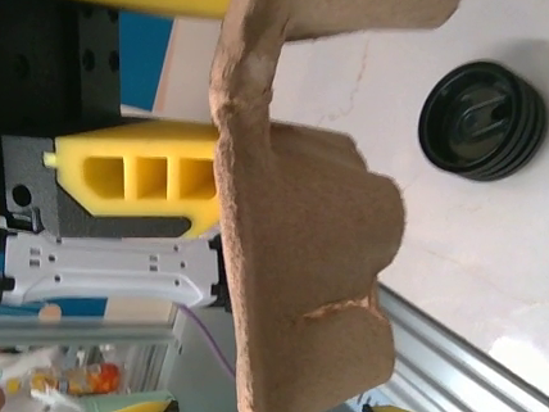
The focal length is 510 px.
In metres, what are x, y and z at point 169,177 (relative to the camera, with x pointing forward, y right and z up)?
(0.128, -0.026, 0.007)

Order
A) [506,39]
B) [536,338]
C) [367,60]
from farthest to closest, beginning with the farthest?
[367,60], [506,39], [536,338]

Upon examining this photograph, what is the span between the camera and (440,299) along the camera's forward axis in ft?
1.52

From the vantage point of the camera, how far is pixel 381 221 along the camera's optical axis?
11.5cm

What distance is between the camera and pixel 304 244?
105 millimetres

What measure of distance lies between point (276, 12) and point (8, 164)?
8.1cm

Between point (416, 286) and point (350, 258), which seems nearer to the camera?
point (350, 258)

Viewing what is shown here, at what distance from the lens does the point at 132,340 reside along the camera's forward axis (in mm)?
864

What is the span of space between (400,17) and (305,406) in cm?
8.7

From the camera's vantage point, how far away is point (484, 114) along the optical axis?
1.341ft

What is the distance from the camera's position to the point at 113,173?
0.13m

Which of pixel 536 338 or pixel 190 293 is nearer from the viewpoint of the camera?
pixel 536 338

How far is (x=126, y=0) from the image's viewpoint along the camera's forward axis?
117 mm

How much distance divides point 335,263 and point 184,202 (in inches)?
1.70

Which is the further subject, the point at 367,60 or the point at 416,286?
the point at 367,60

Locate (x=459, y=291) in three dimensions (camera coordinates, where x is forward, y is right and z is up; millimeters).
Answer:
(449, 166, -77)

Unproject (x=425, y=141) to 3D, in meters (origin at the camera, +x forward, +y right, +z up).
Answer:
(0.434, 0.127, 0.053)

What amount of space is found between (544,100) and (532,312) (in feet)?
0.56

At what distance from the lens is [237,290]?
3.79 inches

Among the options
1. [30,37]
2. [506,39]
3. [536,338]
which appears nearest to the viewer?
[30,37]

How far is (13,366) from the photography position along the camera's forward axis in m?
0.98

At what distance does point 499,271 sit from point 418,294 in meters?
0.09

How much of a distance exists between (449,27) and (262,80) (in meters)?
0.46
